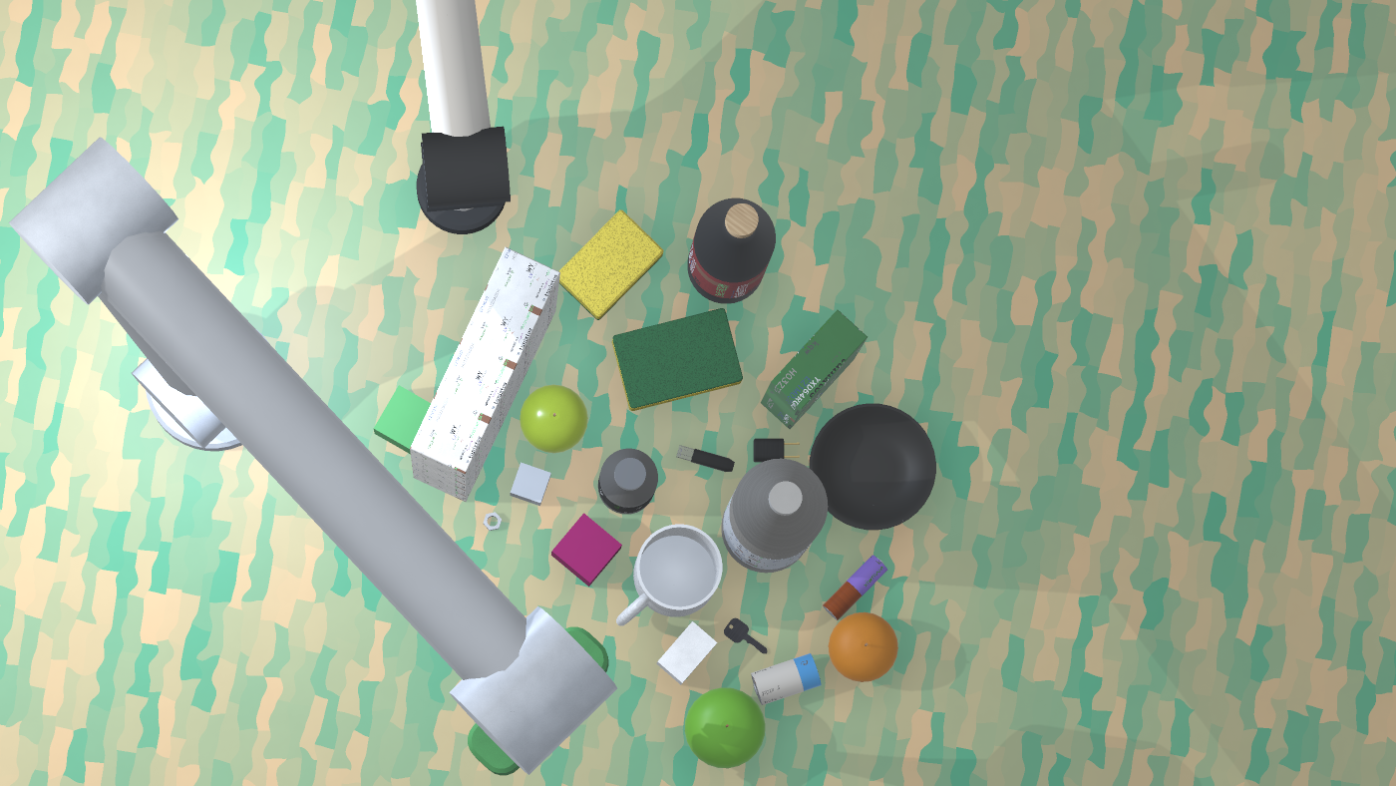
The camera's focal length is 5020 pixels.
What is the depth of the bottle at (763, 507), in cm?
468.9
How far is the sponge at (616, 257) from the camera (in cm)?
496.7
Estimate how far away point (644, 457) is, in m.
4.80
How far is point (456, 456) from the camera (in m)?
4.61
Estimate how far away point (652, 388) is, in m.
4.87
